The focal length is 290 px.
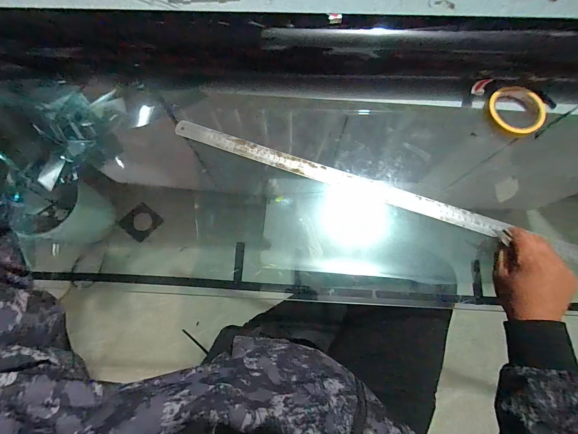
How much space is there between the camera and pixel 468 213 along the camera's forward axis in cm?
47.1

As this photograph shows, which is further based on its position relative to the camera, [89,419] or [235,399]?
[235,399]

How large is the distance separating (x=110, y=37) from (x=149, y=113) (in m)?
0.162

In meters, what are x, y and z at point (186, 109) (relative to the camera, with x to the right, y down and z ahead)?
(-0.181, -0.189, 0.513)

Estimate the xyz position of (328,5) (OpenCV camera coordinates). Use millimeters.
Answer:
(80, -424, 586)

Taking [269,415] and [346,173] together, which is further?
[346,173]

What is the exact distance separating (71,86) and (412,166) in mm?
611

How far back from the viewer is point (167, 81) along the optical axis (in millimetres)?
516

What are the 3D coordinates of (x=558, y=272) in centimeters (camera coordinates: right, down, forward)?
(35.4, 7.3, 38.3)

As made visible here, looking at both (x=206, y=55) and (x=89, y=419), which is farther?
(x=206, y=55)

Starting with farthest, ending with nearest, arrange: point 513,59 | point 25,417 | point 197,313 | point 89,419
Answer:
1. point 197,313
2. point 513,59
3. point 89,419
4. point 25,417

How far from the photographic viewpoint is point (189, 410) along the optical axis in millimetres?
242

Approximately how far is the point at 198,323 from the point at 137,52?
931 millimetres

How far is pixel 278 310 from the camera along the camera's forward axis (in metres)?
0.611

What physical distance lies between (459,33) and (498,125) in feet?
0.540

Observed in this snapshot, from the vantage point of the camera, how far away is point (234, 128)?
0.517 meters

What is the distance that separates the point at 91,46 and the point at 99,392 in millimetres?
548

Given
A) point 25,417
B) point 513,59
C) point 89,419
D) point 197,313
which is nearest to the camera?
point 25,417

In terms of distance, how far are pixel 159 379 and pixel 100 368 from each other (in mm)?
1073

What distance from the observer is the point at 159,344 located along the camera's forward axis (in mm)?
1118

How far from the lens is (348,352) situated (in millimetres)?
541

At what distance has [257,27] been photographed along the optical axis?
493 mm

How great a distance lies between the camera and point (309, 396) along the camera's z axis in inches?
11.53
